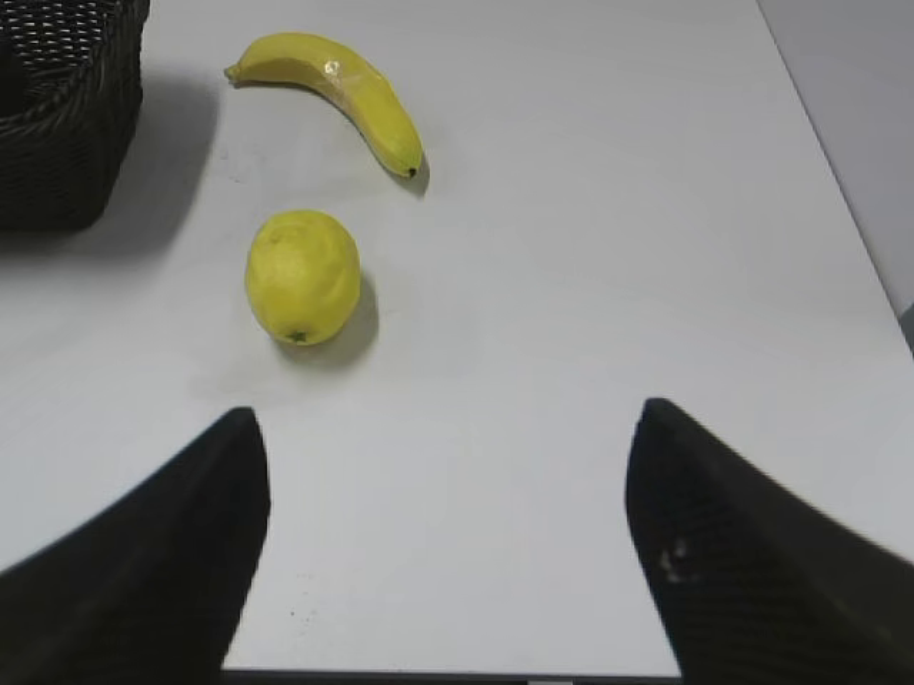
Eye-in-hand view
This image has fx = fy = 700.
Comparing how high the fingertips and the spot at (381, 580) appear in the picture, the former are higher.
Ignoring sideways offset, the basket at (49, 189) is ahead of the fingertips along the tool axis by 30.7 cm.
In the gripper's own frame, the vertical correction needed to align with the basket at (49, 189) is 2.8 cm down.
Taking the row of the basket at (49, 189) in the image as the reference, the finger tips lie below it.
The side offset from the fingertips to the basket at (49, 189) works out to 22.7 cm left.
